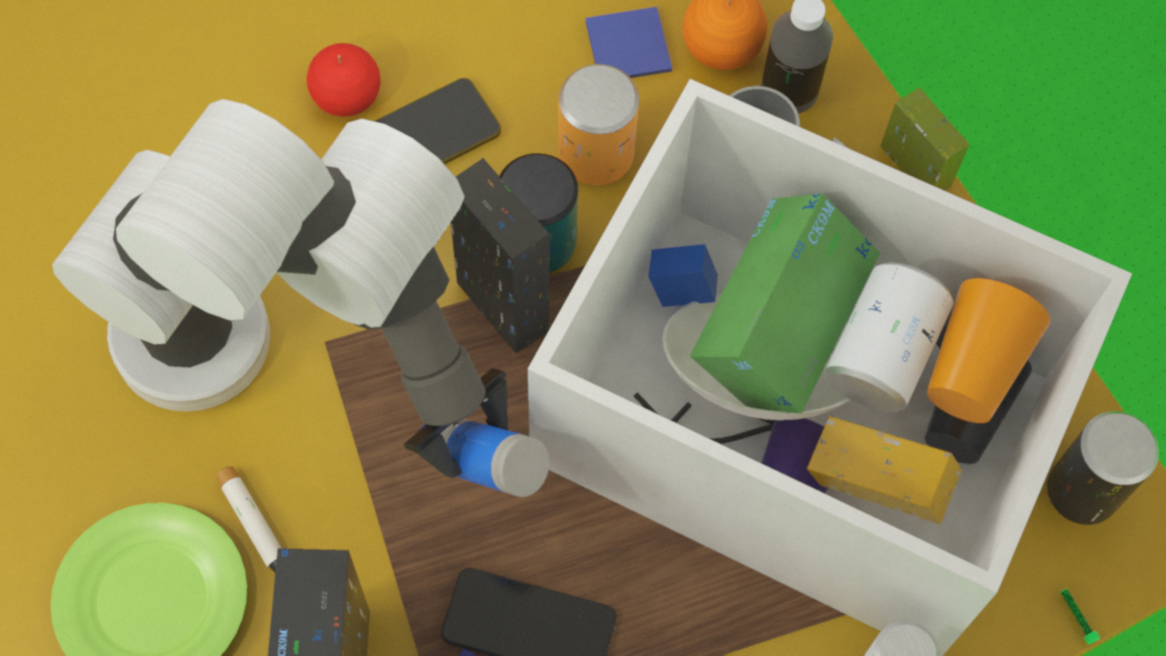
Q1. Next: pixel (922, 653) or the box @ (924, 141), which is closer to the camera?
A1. pixel (922, 653)

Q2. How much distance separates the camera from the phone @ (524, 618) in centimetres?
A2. 158

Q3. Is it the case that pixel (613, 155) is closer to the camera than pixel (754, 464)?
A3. Nope

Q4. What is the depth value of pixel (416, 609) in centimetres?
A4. 159

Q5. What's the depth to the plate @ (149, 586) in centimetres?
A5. 159

